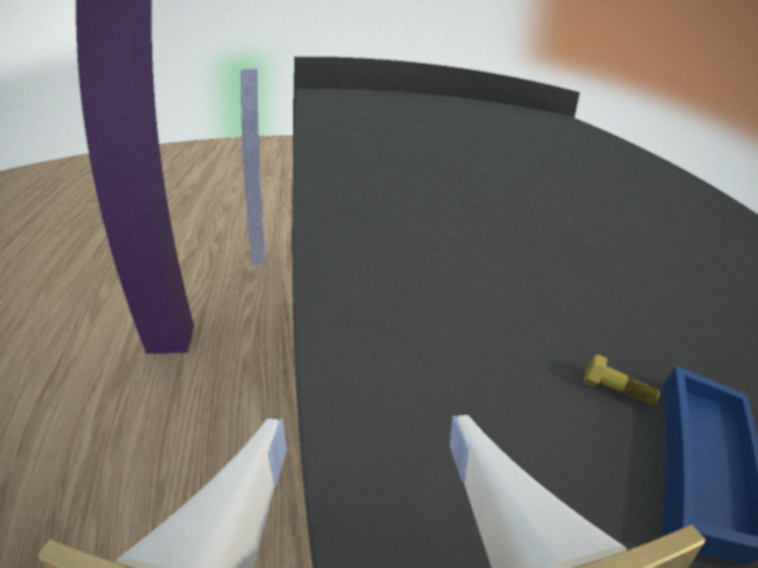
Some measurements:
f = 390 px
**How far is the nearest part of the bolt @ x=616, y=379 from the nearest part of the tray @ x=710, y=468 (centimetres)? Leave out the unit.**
1.1

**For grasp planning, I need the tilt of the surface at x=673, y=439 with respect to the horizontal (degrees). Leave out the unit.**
90

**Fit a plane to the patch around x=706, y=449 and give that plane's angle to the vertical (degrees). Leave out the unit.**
90

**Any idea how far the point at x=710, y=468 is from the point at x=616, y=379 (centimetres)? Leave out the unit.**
7.7

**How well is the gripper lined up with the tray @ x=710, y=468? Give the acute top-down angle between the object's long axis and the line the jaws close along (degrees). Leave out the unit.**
58

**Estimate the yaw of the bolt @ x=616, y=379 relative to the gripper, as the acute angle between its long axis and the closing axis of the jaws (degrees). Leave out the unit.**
36

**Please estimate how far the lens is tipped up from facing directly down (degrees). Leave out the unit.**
56

